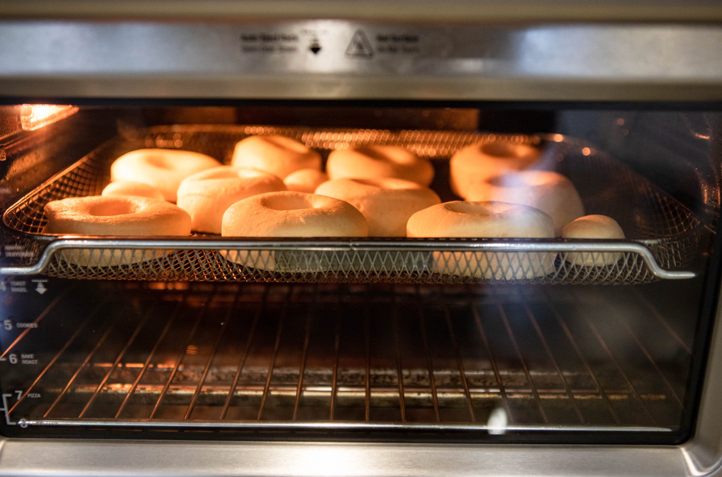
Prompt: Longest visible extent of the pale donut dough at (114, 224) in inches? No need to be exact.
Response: Approximately 3 inches

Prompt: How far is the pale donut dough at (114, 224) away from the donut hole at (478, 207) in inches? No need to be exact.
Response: Approximately 8 inches

